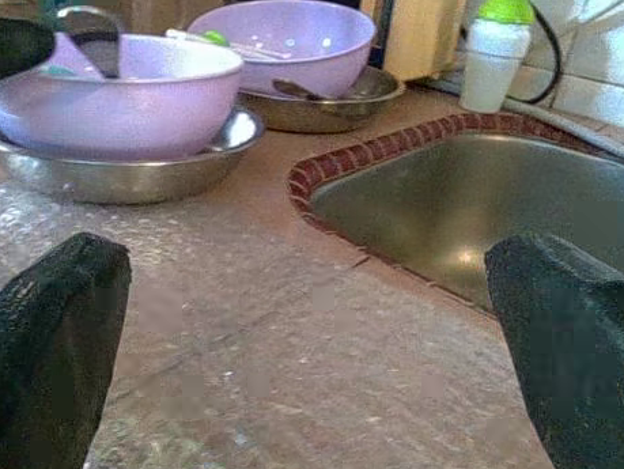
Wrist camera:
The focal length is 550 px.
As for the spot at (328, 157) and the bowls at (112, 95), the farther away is the spot at (328, 157).
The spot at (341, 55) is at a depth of 38.1 cm.
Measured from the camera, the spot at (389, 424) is 17.2 cm away.
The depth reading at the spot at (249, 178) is 32.9 cm.
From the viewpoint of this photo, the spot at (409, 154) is 45.3 cm away.
